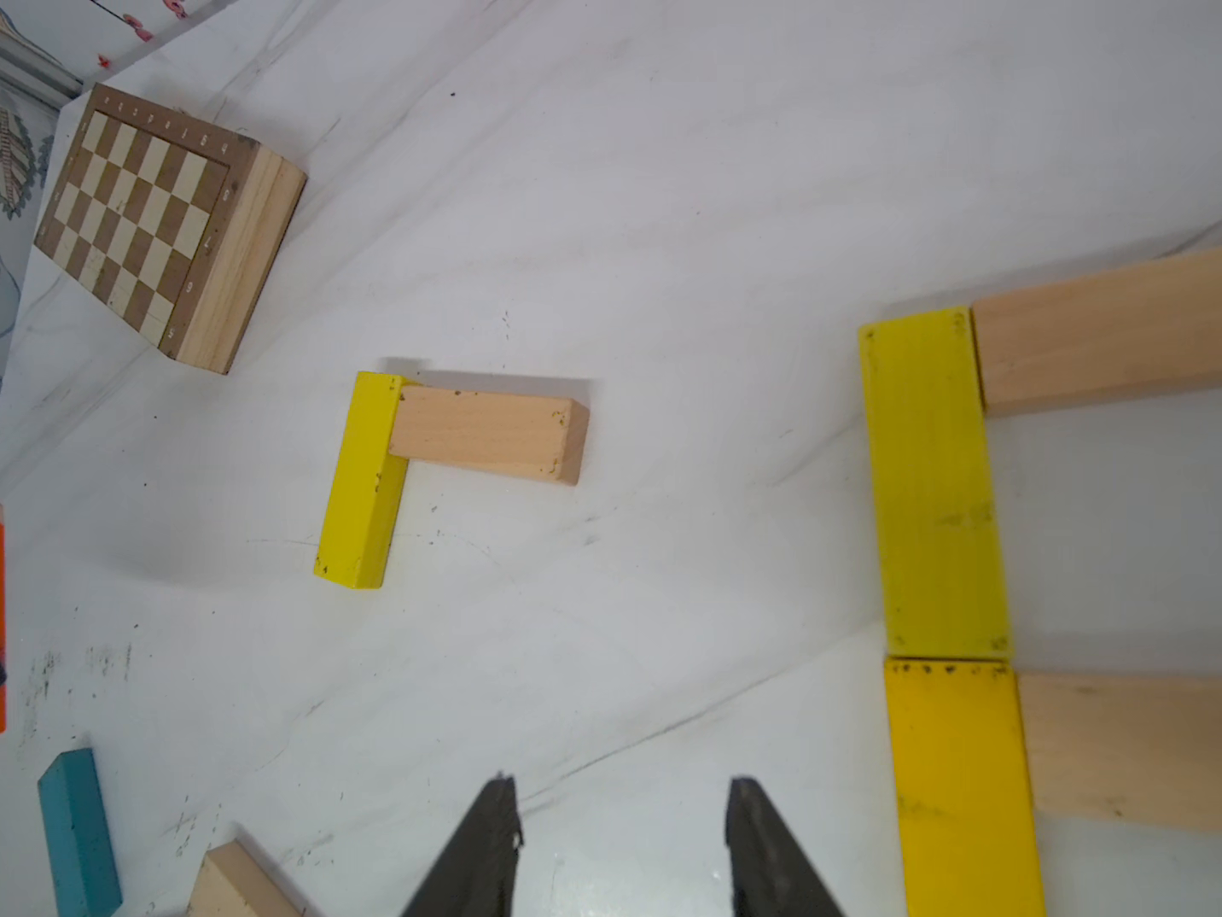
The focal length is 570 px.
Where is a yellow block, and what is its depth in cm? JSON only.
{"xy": [922, 386], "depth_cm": 16.0}
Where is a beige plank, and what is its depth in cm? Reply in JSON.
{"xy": [1047, 335], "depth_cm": 15.0}
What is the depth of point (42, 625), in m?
0.39
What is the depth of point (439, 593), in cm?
24.2
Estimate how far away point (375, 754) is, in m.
0.24
